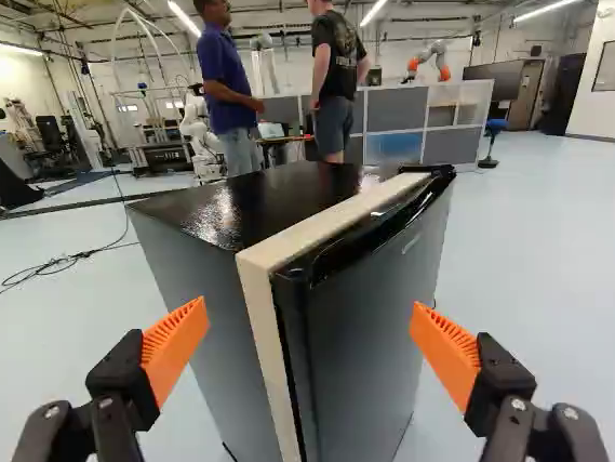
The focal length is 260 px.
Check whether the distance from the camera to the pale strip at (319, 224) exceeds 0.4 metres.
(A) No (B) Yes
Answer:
(A) No
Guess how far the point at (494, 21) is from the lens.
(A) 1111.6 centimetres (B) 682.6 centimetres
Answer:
(B) 682.6 centimetres
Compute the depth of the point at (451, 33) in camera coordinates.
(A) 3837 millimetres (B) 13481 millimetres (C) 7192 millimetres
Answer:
(C) 7192 millimetres
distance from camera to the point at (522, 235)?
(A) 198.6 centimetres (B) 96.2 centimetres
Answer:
(A) 198.6 centimetres
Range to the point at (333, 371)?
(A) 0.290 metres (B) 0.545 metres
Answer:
(A) 0.290 metres
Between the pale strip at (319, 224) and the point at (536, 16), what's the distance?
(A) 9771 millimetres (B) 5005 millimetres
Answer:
(A) 9771 millimetres
